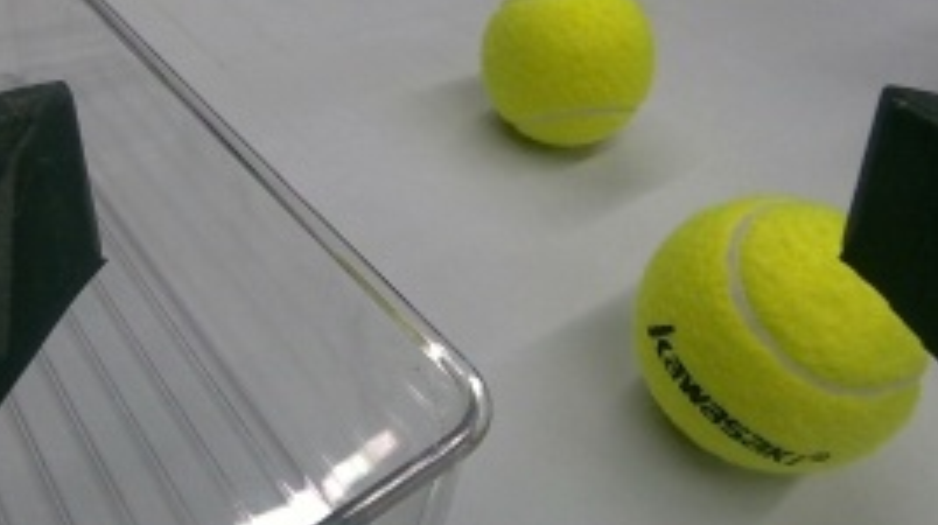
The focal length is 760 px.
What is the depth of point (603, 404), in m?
0.203
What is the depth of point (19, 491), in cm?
16.3
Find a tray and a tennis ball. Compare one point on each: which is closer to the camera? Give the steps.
Tray: at (239, 421), depth: about 18.4 cm
Tennis ball: at (782, 355), depth: about 15.8 cm
Depths: 15.8 < 18.4
Closer to the camera: tennis ball
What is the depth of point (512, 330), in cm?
22.1
